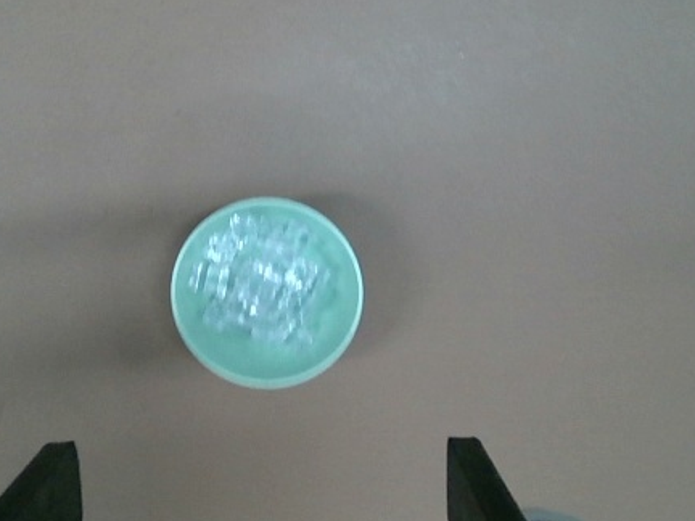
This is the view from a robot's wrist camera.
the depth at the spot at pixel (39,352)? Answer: From the lens, the spot at pixel (39,352) is about 48.5 centimetres away.
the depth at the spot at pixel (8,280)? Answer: From the lens, the spot at pixel (8,280) is about 47.1 centimetres away.
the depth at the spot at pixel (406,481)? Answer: From the lens, the spot at pixel (406,481) is about 52.8 centimetres away.
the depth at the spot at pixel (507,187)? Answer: From the lens, the spot at pixel (507,187) is about 48.5 centimetres away.
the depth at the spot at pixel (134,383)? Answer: From the lens, the spot at pixel (134,383) is about 49.5 centimetres away.
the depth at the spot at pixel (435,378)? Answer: From the lens, the spot at pixel (435,378) is about 51.2 centimetres away.
